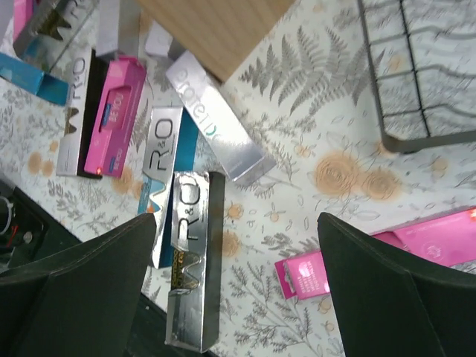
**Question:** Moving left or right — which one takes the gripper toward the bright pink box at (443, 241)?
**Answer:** right

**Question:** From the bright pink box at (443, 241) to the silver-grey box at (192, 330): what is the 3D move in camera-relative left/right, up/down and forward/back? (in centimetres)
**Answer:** left: 20.4 centimetres / down: 10.4 centimetres / forward: 7.1 centimetres

